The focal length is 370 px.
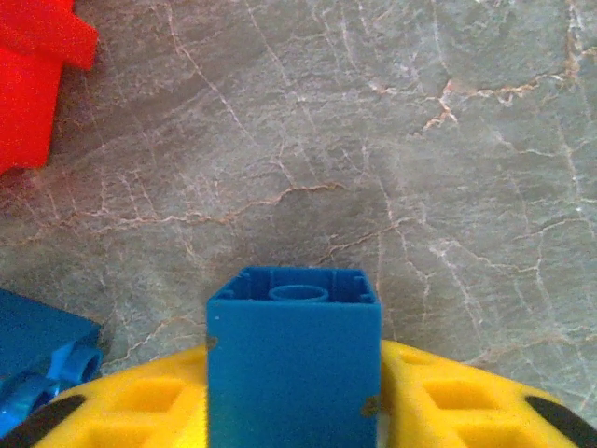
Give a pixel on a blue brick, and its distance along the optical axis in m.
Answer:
(293, 359), 0.066 m

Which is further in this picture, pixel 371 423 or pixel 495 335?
pixel 495 335

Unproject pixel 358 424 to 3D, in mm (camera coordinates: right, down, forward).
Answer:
(10, 37, 67)

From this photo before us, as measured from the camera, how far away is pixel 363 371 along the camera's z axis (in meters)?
0.066

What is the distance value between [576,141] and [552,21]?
0.097 ft

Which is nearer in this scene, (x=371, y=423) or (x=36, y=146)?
(x=371, y=423)

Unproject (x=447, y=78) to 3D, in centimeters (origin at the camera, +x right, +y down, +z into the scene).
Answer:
(3.6, -3.5, 9.0)

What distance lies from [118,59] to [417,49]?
0.077 m

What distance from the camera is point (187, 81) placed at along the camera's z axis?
0.094 meters

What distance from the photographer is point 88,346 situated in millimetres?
95

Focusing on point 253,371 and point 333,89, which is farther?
point 333,89

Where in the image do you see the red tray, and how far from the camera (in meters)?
(33, 84), 0.086 meters

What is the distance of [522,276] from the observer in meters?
0.092

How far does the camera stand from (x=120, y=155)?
0.319 ft

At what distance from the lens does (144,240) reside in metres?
0.099

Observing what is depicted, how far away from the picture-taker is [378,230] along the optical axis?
9.4 cm

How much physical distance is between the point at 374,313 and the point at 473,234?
0.141 feet

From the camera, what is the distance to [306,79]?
0.092m

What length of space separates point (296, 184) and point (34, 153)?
67 millimetres
